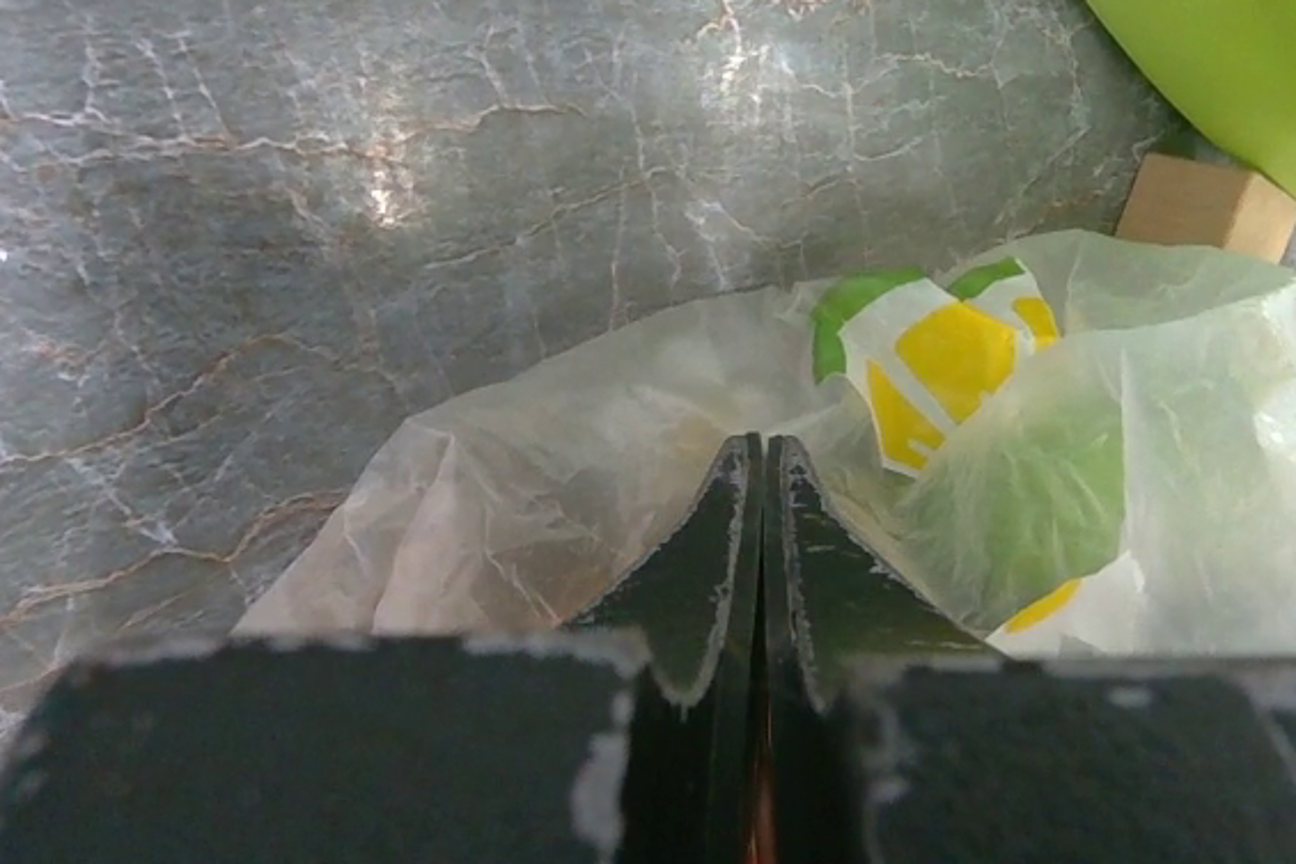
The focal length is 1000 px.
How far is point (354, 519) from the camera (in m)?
0.150
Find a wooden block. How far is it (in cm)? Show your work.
Pixel: (1203, 202)
Endpoints: (1131, 194), (1294, 222)
Size in the image = √((1294 − 1131)² + (222 − 194)²) = 165 px
True size ≈ 4.0 cm
Distance = focal length × true size ÷ size in the image = 1000 × 4.0 ÷ 165 = 24.2 cm
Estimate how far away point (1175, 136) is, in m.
0.259
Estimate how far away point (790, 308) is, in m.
0.185
